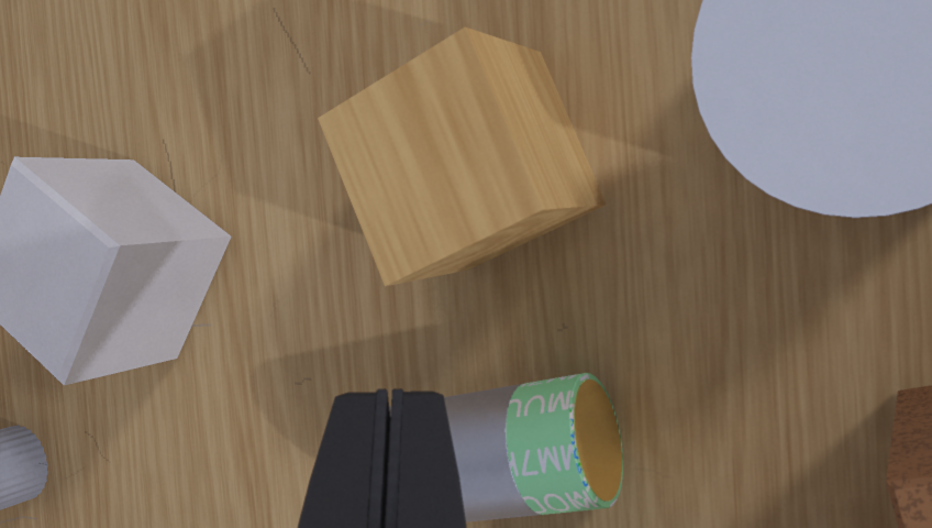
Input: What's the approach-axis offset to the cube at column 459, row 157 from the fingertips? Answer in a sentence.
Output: Counting only the direction the gripper points, the cube at column 459, row 157 is ahead of the jaw tips by 5 cm.
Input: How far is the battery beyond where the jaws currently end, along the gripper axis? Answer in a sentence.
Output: Along the tool axis, the battery sits beyond the tool tip by 2 cm.
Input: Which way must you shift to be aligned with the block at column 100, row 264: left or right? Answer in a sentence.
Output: For alignment with the block at column 100, row 264, the direction of travel is left.
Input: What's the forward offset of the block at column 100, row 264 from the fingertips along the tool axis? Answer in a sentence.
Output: For the fingertips to be even with the block at column 100, row 264, the arm must advance 6 cm.
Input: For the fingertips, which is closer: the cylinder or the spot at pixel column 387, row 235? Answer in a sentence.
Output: Between the cylinder and the spot at pixel column 387, row 235, the closer to the fingers is the spot at pixel column 387, row 235.
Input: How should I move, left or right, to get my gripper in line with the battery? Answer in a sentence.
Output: The battery lies to the gripper's right.
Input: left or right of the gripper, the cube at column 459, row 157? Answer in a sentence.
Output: The cube at column 459, row 157 lies to the gripper's right.
